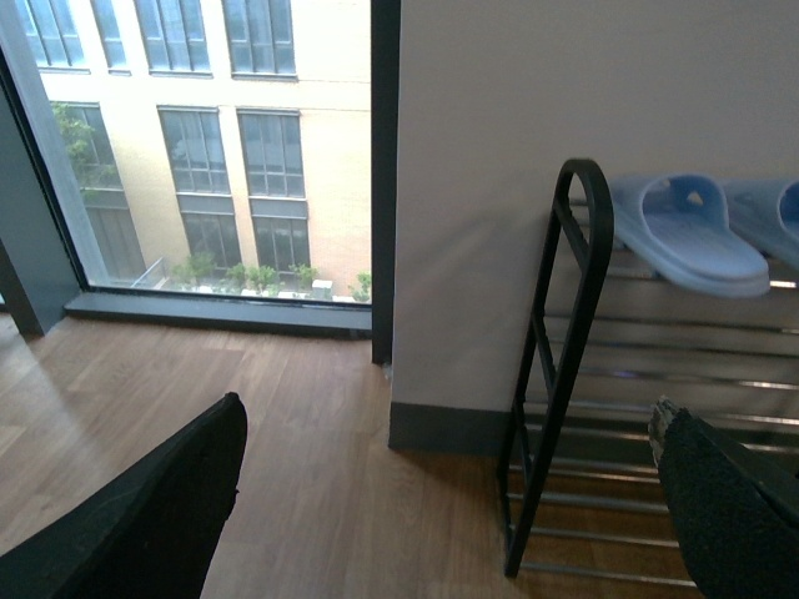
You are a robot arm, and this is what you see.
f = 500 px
Query: How far left/right must the TCP travel to sit in line with the slipper @ (672, 221)?
A. 24.3 cm right B. 24.3 cm left
Result: A
Query: Still short of the slipper @ (672, 221) after the jaws advance 20 cm straight ahead?
A. No B. Yes
Result: B
